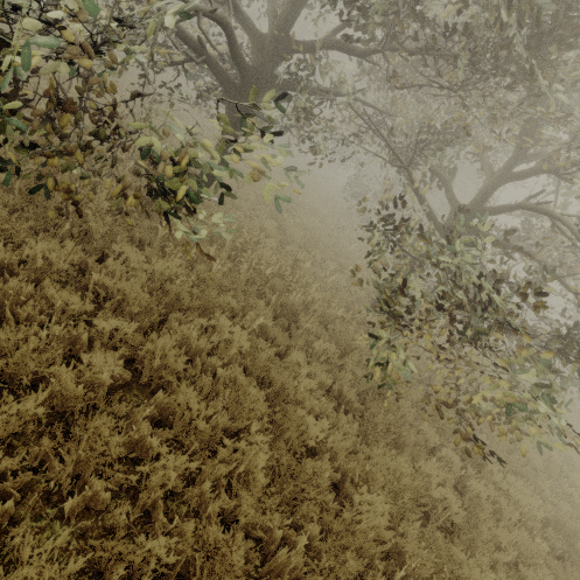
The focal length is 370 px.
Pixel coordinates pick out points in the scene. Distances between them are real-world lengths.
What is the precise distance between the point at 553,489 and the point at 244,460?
8.24m

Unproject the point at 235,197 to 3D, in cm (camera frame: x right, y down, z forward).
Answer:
(-58, -99, 390)

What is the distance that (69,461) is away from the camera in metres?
3.33

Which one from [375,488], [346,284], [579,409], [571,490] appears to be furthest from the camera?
[579,409]

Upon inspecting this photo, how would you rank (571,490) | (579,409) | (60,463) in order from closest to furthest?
(60,463), (571,490), (579,409)

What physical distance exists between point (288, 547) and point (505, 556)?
3.55 m

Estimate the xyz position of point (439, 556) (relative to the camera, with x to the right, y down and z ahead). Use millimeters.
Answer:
(1762, 3103, 4606)

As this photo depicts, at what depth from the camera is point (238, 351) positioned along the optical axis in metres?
5.58

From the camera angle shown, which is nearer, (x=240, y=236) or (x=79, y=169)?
(x=79, y=169)

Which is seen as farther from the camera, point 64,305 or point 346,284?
point 346,284

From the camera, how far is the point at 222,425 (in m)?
4.40

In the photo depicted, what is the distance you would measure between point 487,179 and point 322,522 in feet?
26.7

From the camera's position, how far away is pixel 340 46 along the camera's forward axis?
7.19 metres

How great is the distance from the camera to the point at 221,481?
13.1 feet

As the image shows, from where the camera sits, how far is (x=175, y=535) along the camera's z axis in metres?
3.37

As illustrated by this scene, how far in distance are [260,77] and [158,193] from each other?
4.61 m

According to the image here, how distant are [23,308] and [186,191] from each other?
7.58 feet

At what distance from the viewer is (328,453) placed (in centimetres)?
521

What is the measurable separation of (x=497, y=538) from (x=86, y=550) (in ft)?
17.5

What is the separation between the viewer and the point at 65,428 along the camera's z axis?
3699 mm

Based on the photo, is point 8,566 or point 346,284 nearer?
point 8,566

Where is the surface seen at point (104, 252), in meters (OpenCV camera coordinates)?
(-2.93, -0.61, 5.96)

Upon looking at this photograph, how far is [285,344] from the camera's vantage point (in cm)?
656
